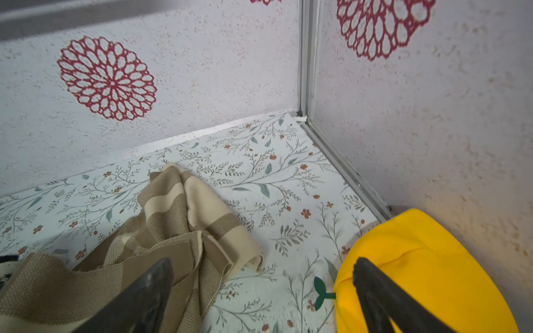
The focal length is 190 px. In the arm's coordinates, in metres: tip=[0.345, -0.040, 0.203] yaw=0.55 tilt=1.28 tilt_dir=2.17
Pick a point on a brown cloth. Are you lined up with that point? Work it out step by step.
Brown cloth: pixel (186, 227)
Spot straight below the gripper: (288, 331)
Offset right in the image ≈ -0.153 m
Offset up in the image ≈ 0.118 m
Image right, in the arm's axes = (cos(yaw), sin(yaw)) = (cos(0.55), sin(0.55)) = (0.853, 0.523)
Image up, in the arm's axes = (-sin(yaw), cos(yaw)) = (-0.523, 0.853)
Move = offset right · image right + offset up · image up = -0.153 · (0.853, 0.523) + 0.118 · (-0.523, 0.853) = (-0.192, 0.021) m
New position = tip + move = (0.345, -0.040) + (-0.192, 0.021) = (0.153, -0.019) m
Distance to move = √((-0.192)² + 0.021²) = 0.193 m
Lined up (within 0.02 m)? 0.193 ≥ 0.02, so no
